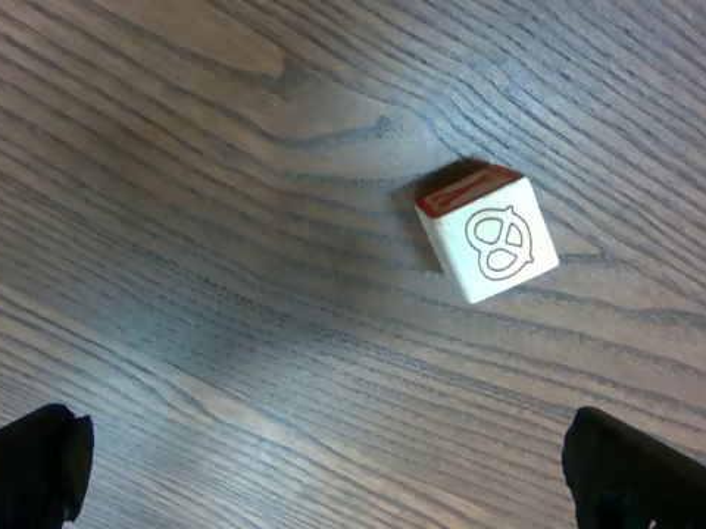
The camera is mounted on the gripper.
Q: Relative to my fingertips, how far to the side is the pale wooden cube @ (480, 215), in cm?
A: right by 5
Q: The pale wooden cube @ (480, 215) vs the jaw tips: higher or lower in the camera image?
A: higher
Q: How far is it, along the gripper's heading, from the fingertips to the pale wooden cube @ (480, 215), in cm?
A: 6
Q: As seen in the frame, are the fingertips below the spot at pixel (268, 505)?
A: no
